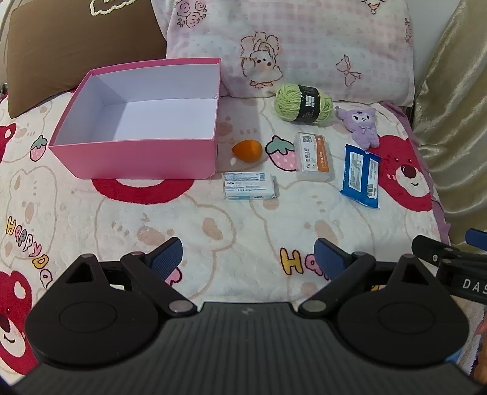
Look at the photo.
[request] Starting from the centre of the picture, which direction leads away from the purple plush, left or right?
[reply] left
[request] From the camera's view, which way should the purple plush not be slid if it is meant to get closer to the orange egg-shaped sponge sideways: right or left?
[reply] right
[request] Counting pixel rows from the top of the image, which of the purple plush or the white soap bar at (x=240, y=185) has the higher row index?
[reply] the white soap bar
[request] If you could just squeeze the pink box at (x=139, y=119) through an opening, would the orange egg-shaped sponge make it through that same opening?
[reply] yes
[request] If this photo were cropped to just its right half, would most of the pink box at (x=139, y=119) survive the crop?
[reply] no
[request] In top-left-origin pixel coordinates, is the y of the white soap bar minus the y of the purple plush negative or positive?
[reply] positive
